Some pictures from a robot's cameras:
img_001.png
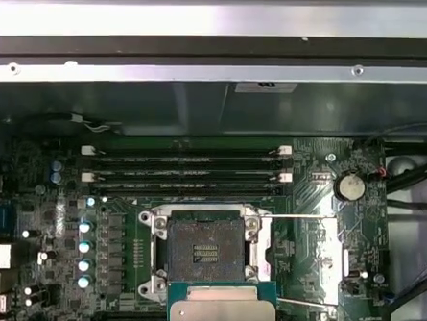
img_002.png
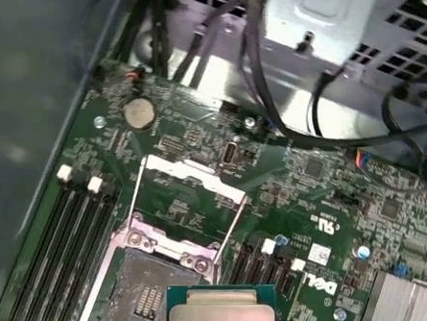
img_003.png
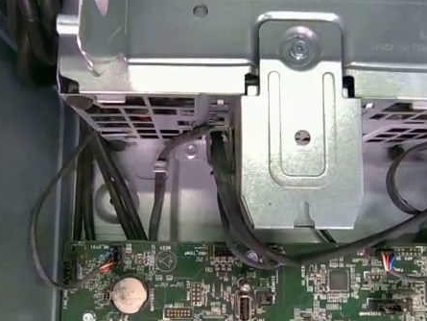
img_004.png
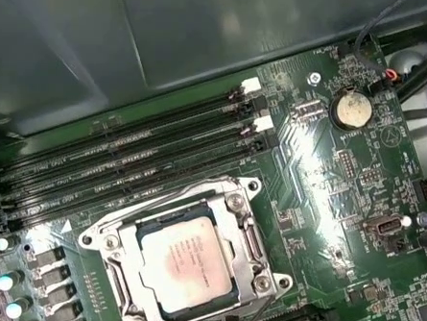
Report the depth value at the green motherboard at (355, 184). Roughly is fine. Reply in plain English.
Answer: Looks like 22 centimeters.
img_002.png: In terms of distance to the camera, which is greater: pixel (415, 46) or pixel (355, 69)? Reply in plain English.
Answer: Pixel (355, 69).
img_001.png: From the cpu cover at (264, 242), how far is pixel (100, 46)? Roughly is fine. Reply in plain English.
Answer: roughly 19 centimeters
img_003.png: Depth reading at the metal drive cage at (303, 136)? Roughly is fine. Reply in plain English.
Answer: Roughly 15 centimeters from the viewpoint.
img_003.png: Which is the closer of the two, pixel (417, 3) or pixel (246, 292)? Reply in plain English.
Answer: pixel (417, 3)
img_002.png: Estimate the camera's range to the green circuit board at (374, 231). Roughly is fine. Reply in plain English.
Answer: It's 26 centimeters away.
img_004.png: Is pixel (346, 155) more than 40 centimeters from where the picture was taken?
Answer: No
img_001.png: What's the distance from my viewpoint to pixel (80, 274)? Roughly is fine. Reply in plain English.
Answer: Approximately 28 centimeters.
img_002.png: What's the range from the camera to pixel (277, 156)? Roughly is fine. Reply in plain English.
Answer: I'd estimate 26 centimeters.
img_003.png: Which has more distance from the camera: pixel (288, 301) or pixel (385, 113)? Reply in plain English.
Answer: Pixel (288, 301) is further away.
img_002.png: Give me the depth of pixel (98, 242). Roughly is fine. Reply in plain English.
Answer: 24 centimeters, roughly.
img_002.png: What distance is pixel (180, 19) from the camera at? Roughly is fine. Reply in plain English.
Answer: Looks like 29 centimeters.
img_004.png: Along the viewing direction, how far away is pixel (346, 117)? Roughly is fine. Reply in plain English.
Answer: Roughly 21 centimeters from the viewpoint.
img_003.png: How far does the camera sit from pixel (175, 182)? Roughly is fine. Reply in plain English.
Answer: 24 centimeters.
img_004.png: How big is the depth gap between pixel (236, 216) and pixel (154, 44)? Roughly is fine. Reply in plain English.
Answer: Just about 5 centimeters.
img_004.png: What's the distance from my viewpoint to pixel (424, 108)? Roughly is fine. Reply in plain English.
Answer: Its depth is about 24 centimeters.
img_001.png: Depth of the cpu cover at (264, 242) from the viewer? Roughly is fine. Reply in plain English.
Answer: About 29 centimeters from the camera.
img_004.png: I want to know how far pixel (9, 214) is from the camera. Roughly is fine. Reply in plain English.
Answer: 19 centimeters, roughly.
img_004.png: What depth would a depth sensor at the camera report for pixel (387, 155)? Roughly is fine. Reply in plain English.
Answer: It's 22 centimeters away.
